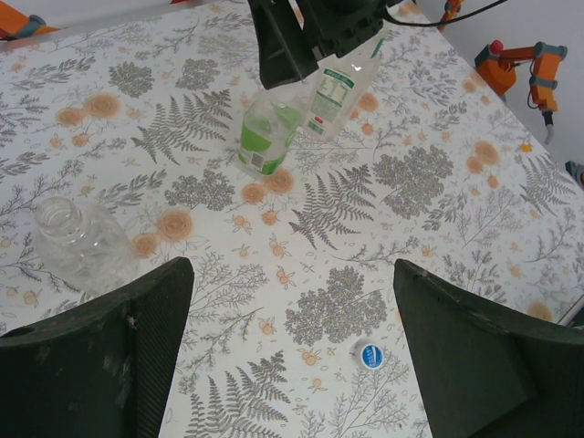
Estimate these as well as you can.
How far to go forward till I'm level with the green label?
around 324 mm
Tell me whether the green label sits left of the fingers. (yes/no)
no
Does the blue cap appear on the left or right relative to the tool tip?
right
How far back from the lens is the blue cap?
around 405 mm
